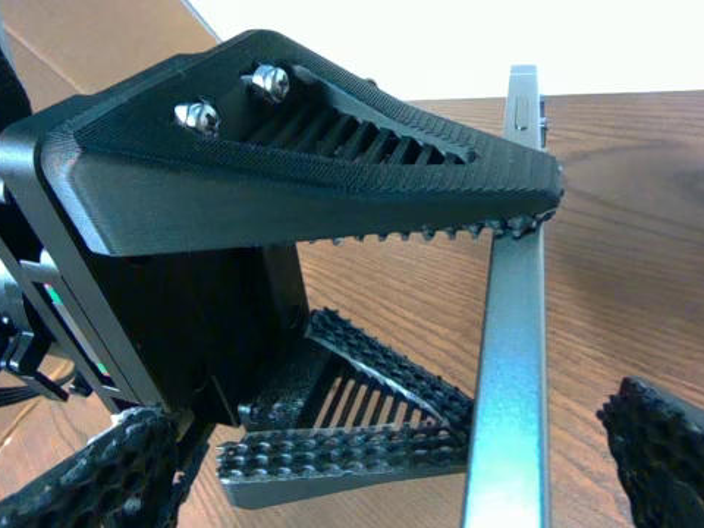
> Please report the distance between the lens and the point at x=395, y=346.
42.1 centimetres
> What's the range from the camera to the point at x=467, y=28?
48.8 centimetres
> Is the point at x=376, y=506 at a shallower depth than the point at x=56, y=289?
Nope
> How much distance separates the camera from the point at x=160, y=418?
9.4 centimetres
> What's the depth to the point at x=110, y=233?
7.2 centimetres
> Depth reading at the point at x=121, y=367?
9.8 centimetres
